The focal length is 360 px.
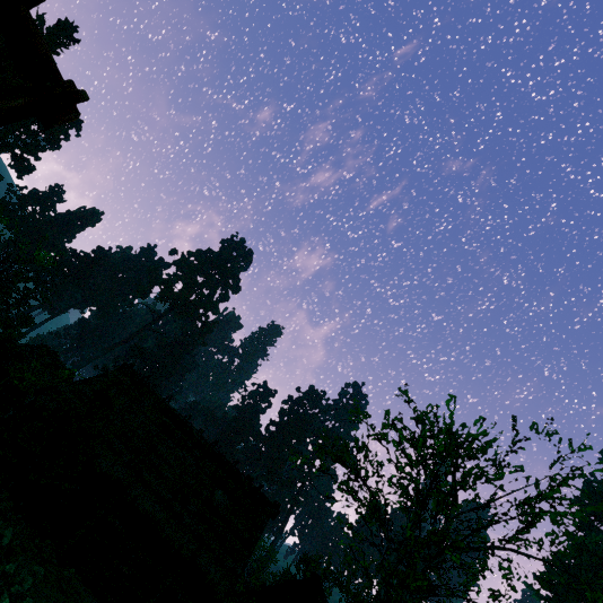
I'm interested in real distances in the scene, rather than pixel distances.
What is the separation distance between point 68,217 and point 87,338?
82.6 ft

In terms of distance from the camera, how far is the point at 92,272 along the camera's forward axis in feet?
221

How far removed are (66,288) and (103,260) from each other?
8.71m

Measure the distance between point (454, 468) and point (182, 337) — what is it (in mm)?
65215

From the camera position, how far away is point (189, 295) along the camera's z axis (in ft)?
228

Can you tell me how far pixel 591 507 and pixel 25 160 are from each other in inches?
3131

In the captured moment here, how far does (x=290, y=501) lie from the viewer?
7093 cm

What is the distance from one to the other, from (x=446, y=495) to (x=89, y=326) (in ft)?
244

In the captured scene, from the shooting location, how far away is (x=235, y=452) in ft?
241

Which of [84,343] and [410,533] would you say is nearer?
[410,533]

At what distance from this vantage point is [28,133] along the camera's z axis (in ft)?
187

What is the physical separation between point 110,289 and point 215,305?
2268cm

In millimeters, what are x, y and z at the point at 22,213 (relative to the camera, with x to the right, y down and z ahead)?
(-49897, -15384, 62113)

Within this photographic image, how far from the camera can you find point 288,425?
245ft

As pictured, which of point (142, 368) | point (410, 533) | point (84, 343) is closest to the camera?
point (410, 533)

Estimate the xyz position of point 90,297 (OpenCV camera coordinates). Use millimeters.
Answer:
(-44802, -612, 73832)

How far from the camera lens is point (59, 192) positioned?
219 ft

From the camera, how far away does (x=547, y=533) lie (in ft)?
50.5

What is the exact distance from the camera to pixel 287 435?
74676 millimetres

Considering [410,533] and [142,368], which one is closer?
[410,533]

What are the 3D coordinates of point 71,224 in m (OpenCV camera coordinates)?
(-47.86, -15.80, 72.95)

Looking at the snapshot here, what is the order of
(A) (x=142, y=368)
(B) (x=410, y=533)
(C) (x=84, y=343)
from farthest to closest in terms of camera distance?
(C) (x=84, y=343), (A) (x=142, y=368), (B) (x=410, y=533)

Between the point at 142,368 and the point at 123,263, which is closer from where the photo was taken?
the point at 142,368
